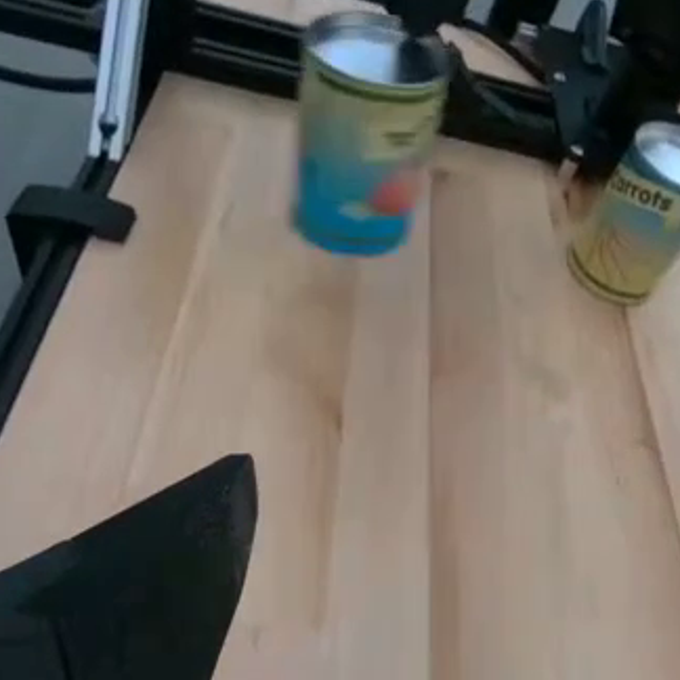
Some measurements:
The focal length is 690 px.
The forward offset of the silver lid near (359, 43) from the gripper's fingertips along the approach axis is 288 mm.
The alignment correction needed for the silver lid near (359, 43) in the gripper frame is 46 mm to the left and 87 mm up.
